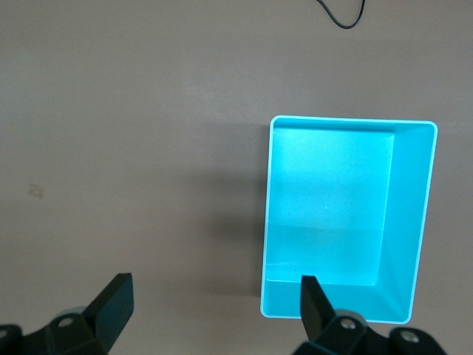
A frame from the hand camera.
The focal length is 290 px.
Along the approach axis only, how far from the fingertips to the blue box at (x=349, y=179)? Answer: 14.3 inches.
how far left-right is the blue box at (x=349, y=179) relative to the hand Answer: Right 8.6 inches.
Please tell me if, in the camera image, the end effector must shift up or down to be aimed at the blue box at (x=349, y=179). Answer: Up.
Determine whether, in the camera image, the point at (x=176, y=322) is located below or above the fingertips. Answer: Below.
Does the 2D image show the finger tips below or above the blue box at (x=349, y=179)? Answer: Below.
